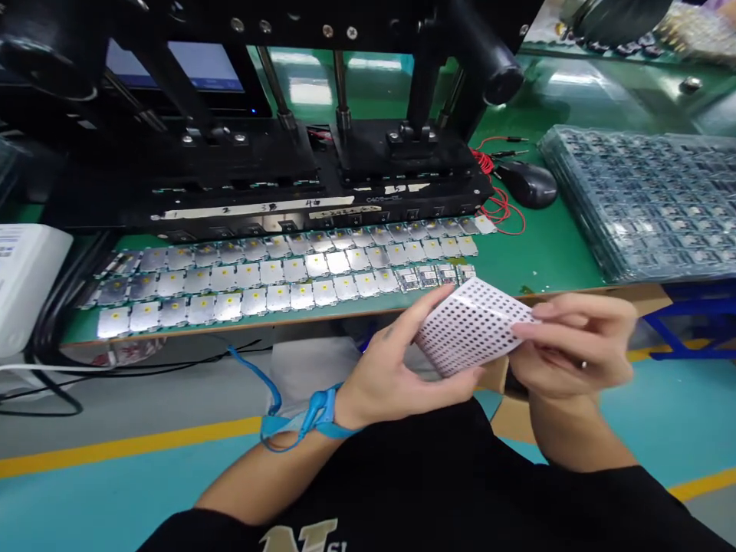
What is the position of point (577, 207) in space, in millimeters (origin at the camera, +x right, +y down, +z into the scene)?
(291, -126, 293)

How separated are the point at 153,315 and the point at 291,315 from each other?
119 millimetres

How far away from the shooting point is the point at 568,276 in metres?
0.271

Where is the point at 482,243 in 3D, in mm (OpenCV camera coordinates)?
(143, -54, 283)

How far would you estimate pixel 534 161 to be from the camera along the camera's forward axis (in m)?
0.348

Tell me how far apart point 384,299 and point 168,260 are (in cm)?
22.3

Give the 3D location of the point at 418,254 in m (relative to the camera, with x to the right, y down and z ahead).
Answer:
(0.060, -0.033, 0.273)

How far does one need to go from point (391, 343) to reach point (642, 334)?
4.674ft

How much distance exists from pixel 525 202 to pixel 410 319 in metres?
0.298

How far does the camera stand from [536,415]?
229 millimetres

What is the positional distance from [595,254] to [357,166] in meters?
0.331

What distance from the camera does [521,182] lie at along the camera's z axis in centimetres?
30.5

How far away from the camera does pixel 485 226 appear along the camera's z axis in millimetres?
292

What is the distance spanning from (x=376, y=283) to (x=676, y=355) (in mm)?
1576

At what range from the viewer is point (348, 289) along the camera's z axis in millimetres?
257

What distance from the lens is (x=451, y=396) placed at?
0.152 metres

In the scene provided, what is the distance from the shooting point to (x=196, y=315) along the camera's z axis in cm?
24.9

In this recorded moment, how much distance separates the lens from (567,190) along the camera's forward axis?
308 mm
